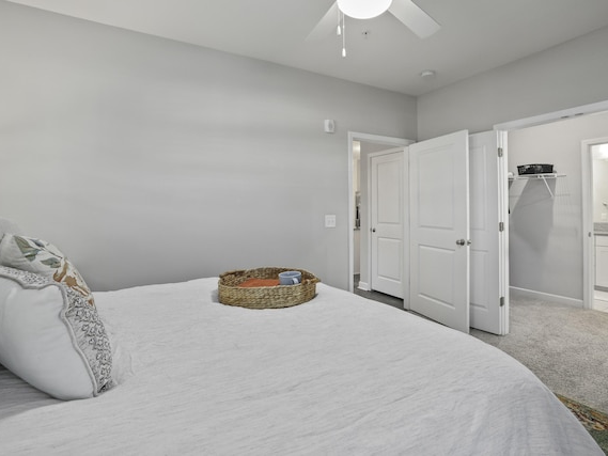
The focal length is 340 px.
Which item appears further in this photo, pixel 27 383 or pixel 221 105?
pixel 221 105

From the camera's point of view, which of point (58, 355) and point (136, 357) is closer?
point (58, 355)

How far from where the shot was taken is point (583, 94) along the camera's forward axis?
261cm

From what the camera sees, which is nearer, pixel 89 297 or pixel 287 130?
pixel 89 297

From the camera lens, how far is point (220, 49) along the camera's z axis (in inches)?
115

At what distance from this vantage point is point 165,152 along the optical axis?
2741 millimetres

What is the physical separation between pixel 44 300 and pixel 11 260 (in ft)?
1.67

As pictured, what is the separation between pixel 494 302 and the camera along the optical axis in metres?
3.18

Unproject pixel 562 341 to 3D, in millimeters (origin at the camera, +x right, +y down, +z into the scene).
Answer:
(2350, 1028, 2949)

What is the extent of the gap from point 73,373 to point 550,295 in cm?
512

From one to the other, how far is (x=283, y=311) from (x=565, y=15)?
112 inches

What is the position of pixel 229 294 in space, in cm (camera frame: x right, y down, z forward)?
(-35, 31, 162)

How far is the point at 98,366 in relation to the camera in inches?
33.5

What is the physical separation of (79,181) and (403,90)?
3.31 meters

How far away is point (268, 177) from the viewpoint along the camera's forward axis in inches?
123

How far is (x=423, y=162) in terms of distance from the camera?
3.65 meters

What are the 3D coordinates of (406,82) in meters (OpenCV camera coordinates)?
(1.12, -1.58, 3.61)

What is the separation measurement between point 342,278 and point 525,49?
266 cm

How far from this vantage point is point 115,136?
2.58m

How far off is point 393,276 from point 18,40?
4.33 m

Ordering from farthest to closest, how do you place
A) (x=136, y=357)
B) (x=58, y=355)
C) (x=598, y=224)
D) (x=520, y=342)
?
1. (x=598, y=224)
2. (x=520, y=342)
3. (x=136, y=357)
4. (x=58, y=355)

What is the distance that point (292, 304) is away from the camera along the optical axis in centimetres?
157

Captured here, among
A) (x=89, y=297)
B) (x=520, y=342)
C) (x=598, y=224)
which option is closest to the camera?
(x=89, y=297)
